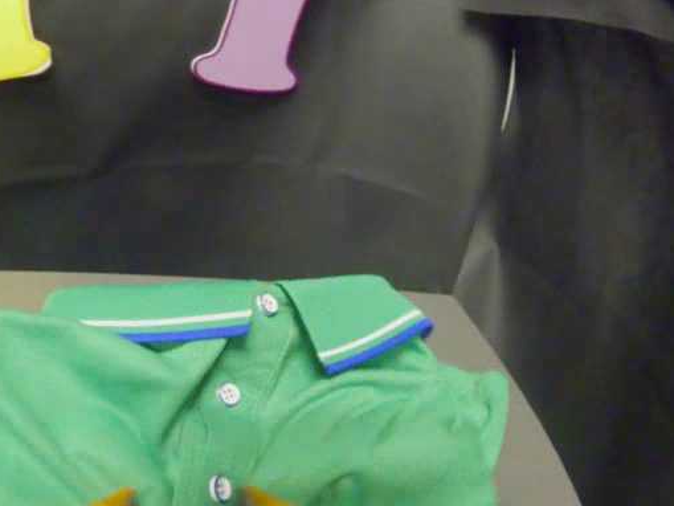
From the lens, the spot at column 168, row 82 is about 51.1 centimeters away.
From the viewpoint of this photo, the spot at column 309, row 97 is 59.3 centimeters away.
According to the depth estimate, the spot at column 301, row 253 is 70.9 centimeters from the camera.
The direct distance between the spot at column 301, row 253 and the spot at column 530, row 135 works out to 43.1 centimeters.
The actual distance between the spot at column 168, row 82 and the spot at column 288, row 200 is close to 26.4 centimeters.
